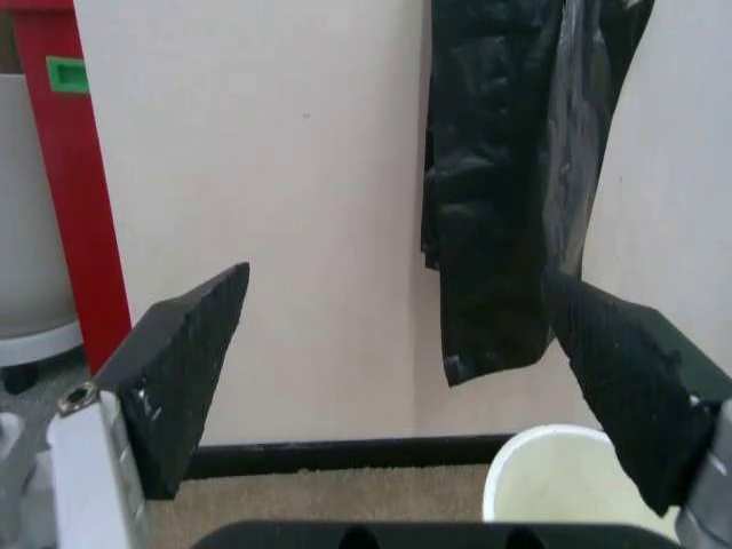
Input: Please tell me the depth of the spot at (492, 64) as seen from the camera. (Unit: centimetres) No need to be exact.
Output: Close to 44 cm.
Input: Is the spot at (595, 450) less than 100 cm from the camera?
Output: Yes
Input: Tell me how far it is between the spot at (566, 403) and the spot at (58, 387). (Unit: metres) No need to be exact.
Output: It comes to 1.10 m.
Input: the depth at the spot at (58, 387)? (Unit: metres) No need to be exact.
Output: Maybe 0.84 m.
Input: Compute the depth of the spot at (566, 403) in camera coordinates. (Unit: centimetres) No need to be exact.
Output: Depth: 72 cm.
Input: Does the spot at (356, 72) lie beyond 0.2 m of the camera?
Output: Yes
